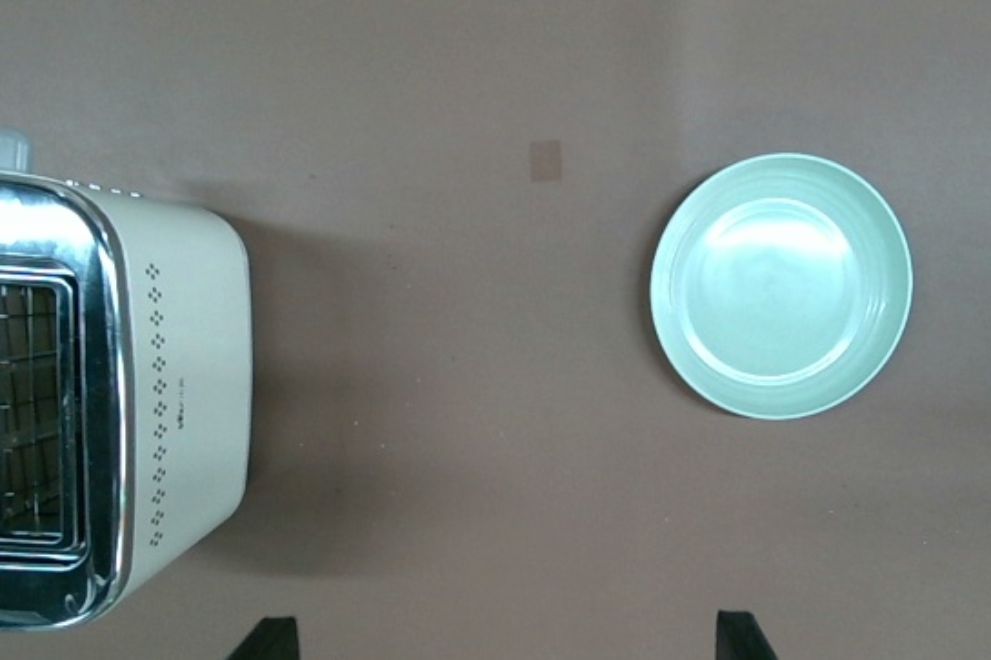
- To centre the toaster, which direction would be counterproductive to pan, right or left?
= right
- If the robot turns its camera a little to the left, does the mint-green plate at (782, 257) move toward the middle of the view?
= no
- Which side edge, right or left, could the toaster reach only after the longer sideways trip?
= right
